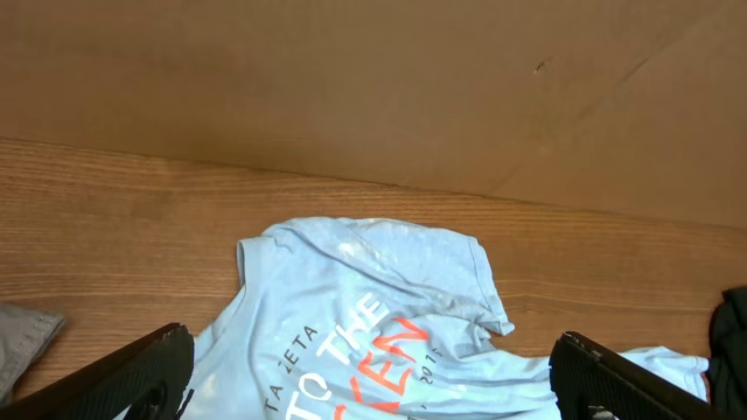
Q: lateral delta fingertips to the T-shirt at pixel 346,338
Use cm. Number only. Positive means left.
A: 3.2
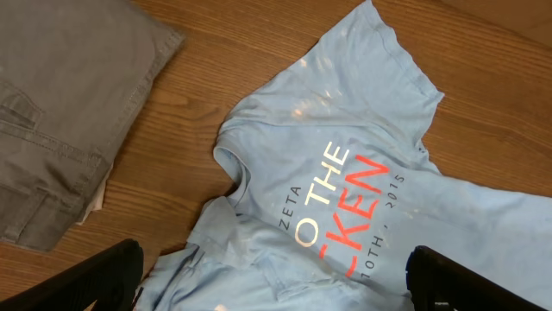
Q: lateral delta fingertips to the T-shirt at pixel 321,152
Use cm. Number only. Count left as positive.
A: -6.0
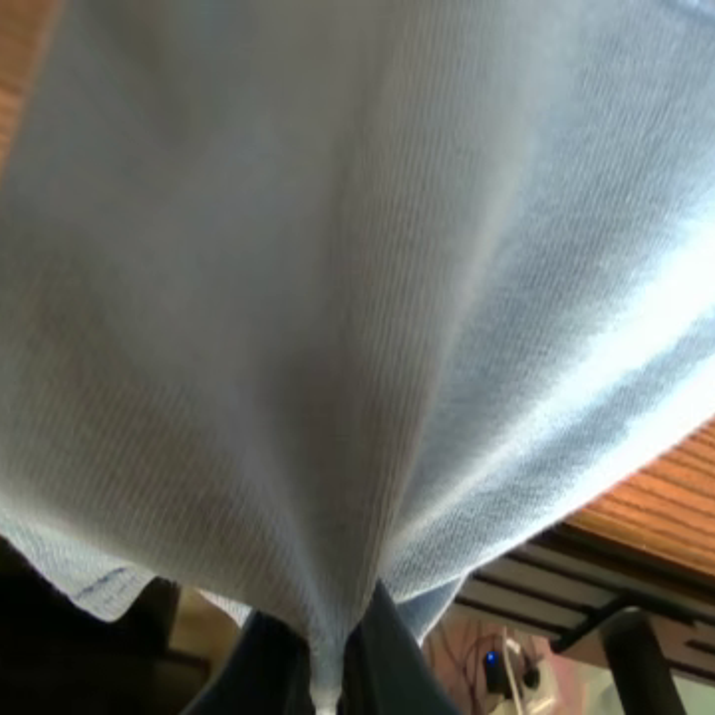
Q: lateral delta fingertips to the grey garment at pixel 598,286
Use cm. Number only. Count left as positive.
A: -7.2
